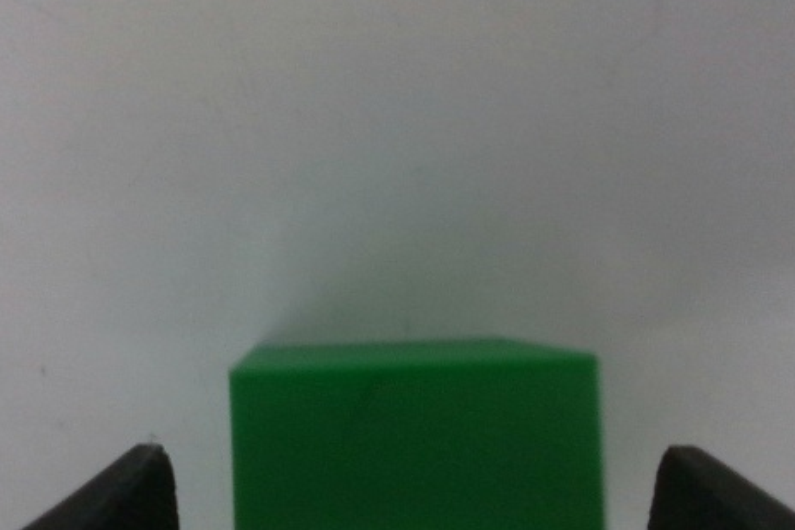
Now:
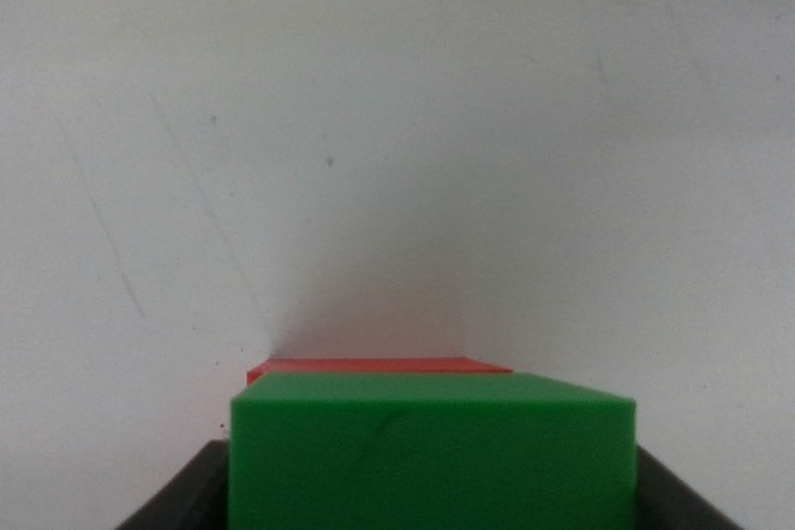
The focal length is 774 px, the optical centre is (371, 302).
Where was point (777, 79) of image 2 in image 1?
out of view
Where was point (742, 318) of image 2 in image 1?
out of view
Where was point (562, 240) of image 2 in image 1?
out of view
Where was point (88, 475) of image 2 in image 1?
out of view
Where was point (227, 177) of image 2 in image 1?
out of view
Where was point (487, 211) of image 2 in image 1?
out of view
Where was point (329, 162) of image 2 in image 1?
out of view
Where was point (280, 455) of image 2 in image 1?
moved
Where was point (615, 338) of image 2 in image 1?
out of view
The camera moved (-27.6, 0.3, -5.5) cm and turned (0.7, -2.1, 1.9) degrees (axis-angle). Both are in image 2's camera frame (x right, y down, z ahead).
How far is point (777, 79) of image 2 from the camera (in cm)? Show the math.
Same point in image 1: out of view, so can't triangulate
Estimated depth ≈ 19.9 cm
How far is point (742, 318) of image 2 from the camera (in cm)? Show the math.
Same point in image 1: out of view, so can't triangulate
Estimated depth ≈ 19.8 cm
